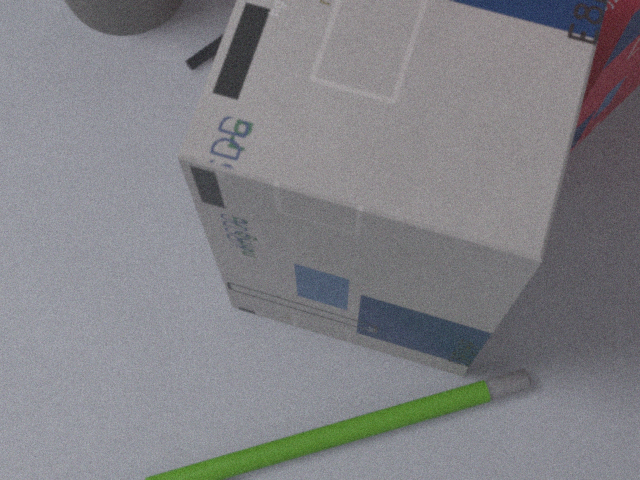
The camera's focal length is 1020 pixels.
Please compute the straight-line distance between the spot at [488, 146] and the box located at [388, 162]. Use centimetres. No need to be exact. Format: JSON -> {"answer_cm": 2}
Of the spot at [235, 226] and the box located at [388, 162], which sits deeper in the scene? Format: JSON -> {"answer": "spot at [235, 226]"}
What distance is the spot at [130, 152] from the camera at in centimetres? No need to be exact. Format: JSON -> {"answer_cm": 36}
